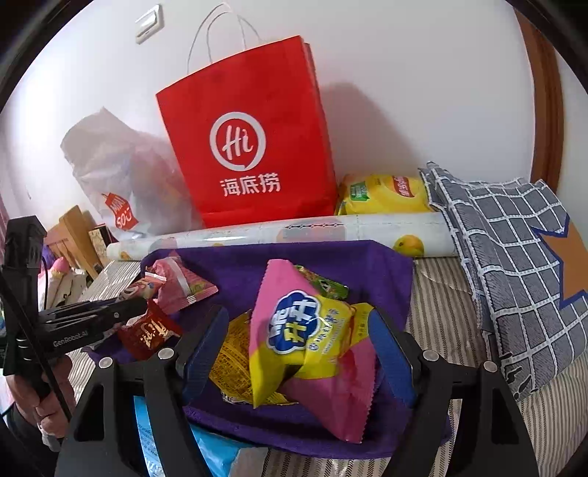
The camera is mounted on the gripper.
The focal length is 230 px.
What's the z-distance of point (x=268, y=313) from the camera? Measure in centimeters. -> It's 13.4 cm away.
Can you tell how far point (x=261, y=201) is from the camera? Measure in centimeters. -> Point (x=261, y=201) sits about 31.3 cm away.
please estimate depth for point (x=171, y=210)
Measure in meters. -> It's 0.353 m away.
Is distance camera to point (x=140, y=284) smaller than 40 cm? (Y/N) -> Y
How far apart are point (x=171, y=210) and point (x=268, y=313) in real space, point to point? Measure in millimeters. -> Roughly 320 mm in a straight line.
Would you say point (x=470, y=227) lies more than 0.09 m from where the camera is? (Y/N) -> Y
